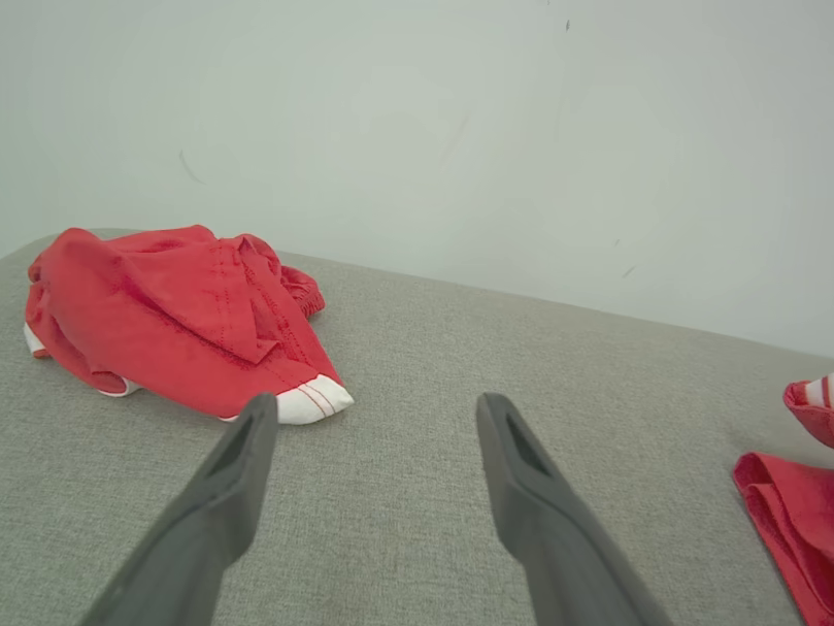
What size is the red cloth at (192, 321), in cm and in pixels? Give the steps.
True size ≈ 14.8 cm
Edge pixels: (29, 326), (305, 319)
Size in the image = √((305 - 29)² + (326 - 319)²) = 276 px
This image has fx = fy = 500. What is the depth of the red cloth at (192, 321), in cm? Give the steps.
Distance from the camera = focal length × true size / size in the image = 500 × 14.8 / 276 = 26.8 cm
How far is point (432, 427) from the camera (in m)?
0.278
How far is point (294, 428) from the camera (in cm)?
26.1
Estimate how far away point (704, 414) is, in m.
0.335
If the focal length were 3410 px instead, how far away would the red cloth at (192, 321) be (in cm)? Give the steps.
Distance from the camera = focal length × true size / size in the image = 3410 × 14.8 / 276 = 182.9 cm
